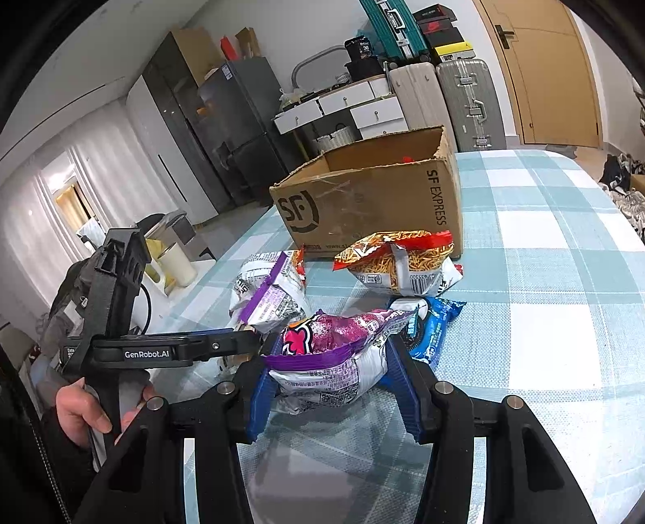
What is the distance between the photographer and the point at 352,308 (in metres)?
0.249

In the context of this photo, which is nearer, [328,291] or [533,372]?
[533,372]

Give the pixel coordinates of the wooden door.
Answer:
(542, 70)

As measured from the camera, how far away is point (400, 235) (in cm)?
17.4

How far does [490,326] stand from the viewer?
0.533ft

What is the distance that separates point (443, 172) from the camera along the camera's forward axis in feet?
0.605

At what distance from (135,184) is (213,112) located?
1.720 m

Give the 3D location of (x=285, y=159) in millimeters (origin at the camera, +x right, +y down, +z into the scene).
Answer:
(-357, -971, 2231)

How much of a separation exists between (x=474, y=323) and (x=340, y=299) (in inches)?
5.53

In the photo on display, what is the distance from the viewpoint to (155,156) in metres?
2.863

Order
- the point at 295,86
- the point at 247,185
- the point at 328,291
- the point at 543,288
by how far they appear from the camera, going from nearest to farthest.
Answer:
the point at 543,288
the point at 328,291
the point at 295,86
the point at 247,185

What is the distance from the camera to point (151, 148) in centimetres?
279.5

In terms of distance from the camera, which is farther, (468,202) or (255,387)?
(468,202)

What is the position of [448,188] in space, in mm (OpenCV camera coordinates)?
(108, -66, 192)

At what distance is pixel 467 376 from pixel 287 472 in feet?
0.498

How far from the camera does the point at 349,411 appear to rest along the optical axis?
163 mm

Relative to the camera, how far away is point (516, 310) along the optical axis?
160mm

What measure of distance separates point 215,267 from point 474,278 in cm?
45.0
